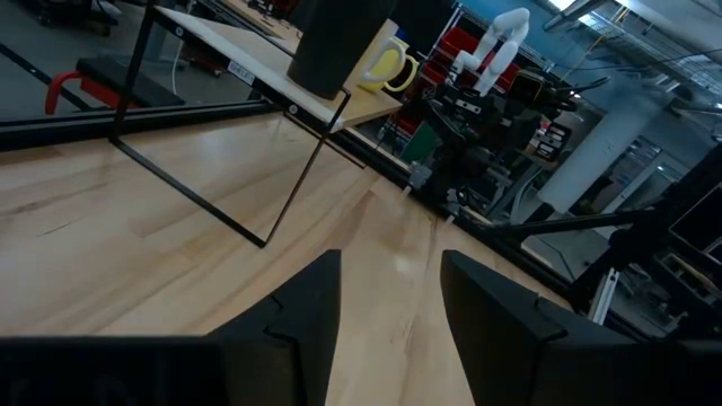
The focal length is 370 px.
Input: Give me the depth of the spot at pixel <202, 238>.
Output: About 34.2 cm
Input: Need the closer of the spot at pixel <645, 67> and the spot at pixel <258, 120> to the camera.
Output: The spot at pixel <258, 120>
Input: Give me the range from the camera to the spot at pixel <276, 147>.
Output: About 60.7 cm
